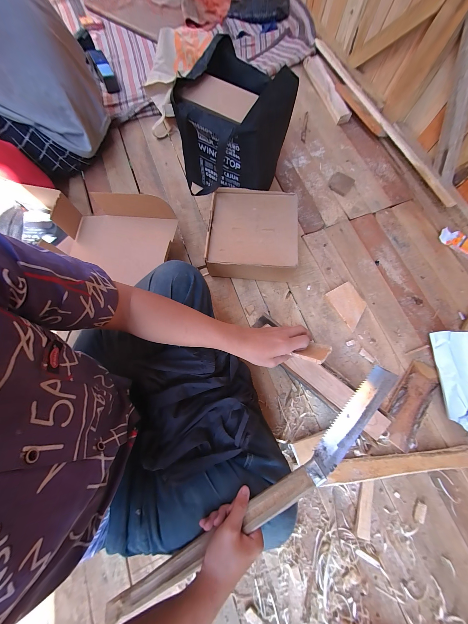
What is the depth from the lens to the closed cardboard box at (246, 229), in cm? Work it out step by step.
Edges: (206, 237), (298, 237)
True size parallel to the image plane ~ 29.0 cm
Apparent size = 298 - 206 = 92 px
Focal length ~ 200 px
Depth = focal length * true size / apparent size = 200 * 29.0 / 92 = 63.0 cm
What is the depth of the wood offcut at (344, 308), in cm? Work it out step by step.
Edges: (325, 293), (354, 330)
True size parallel to the image plane ~ 14.6 cm
Apparent size = sqrt((354 - 325)**2 + (330 - 293)**2) = 47 px
Depth = focal length * true size / apparent size = 200 * 14.6 / 47 = 62.1 cm
